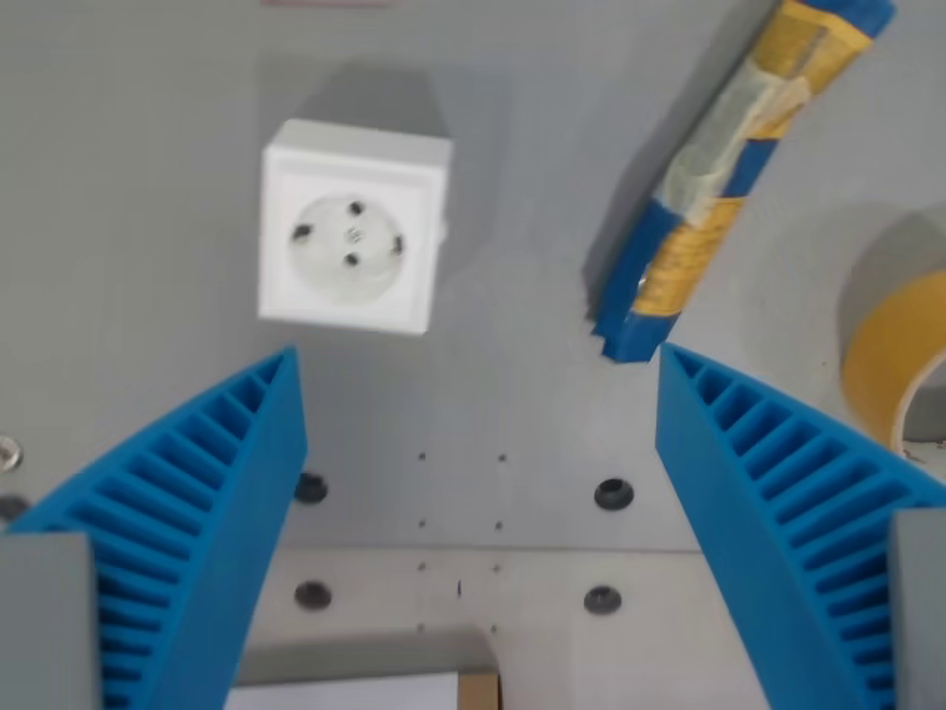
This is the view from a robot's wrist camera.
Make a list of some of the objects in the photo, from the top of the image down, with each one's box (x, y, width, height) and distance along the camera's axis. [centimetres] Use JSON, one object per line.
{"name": "blue and yellow bar", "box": [594, 0, 302, 362], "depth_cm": 29.8}
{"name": "white power socket", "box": [259, 120, 193, 214], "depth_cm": 32.4}
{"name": "yellow tape roll", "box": [843, 272, 103, 182], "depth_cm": 35.0}
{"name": "metal nut", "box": [0, 433, 24, 40], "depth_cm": 40.1}

